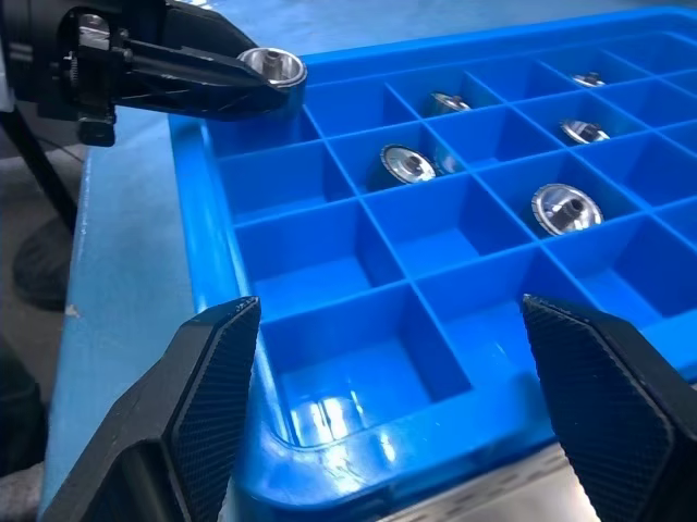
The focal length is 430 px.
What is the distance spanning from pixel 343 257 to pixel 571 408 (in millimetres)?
129

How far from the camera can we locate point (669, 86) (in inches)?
9.11

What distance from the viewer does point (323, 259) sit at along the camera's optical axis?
19.8cm

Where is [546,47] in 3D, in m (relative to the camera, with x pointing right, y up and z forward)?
(0.121, 0.127, 0.254)

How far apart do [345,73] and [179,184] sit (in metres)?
0.114

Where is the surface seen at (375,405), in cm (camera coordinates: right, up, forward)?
(1.2, -5.5, 16.2)

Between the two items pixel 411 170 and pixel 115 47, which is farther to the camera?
pixel 411 170

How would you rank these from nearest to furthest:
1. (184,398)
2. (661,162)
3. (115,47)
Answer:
(184,398) → (115,47) → (661,162)

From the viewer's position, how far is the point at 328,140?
0.204 meters

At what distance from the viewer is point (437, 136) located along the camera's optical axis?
0.210 metres

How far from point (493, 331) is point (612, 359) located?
110 mm

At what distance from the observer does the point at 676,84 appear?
239mm

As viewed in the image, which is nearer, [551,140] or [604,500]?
[604,500]

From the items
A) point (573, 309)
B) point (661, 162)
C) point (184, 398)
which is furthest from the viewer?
point (661, 162)

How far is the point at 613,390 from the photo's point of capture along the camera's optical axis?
70mm

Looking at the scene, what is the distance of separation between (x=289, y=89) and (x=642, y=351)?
17.4 cm

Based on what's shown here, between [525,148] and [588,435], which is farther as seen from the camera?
[525,148]

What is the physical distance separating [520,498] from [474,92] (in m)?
0.203

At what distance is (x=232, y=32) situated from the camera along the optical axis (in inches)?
7.97

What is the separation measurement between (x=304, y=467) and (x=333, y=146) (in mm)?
153

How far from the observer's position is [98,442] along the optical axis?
0.059m

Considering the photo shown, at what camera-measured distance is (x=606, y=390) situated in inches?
2.82

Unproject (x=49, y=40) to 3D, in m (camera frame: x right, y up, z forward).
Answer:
(-0.100, 0.075, 0.147)
